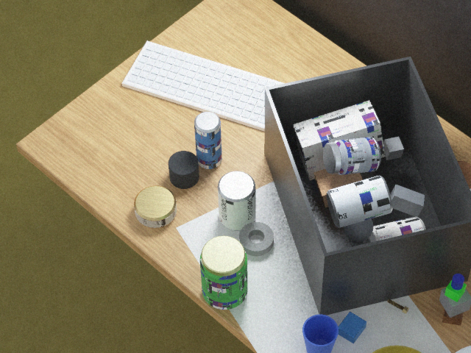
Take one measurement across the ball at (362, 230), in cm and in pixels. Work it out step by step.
Actual span ≈ 5.2 cm
Opposite edges: (346, 235), (372, 228)
Apparent span = √((372 − 346)² + (235 − 228)²) = 27 px
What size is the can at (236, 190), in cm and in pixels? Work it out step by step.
Actual span ≈ 12.3 cm
Opposite edges: (236, 170), (236, 229)
Apparent span = 229 − 170 = 59 px
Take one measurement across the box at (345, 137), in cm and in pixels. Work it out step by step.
Actual span ≈ 16.8 cm
Opposite edges: (299, 152), (381, 127)
Apparent span = √((381 − 299)² + (152 − 127)²) = 86 px
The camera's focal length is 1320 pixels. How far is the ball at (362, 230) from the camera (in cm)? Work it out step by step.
Distance from the camera = focal length × actual span ÷ apparent span = 1320 × 5.2 ÷ 27 = 254.2 cm
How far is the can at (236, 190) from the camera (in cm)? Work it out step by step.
Distance from the camera = focal length × actual span ÷ apparent span = 1320 × 12.3 ÷ 59 = 275.2 cm
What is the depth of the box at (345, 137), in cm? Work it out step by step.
Distance from the camera = focal length × actual span ÷ apparent span = 1320 × 16.8 ÷ 86 = 257.9 cm
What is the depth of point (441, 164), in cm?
254.4
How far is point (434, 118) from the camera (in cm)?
252.0
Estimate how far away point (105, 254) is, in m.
3.607
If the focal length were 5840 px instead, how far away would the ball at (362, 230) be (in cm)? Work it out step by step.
Distance from the camera = focal length × actual span ÷ apparent span = 5840 × 5.2 ÷ 27 = 1124.7 cm
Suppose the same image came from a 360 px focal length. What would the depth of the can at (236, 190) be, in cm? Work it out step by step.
Distance from the camera = focal length × actual span ÷ apparent span = 360 × 12.3 ÷ 59 = 75.1 cm
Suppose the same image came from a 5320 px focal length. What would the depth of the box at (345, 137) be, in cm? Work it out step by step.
Distance from the camera = focal length × actual span ÷ apparent span = 5320 × 16.8 ÷ 86 = 1039.3 cm
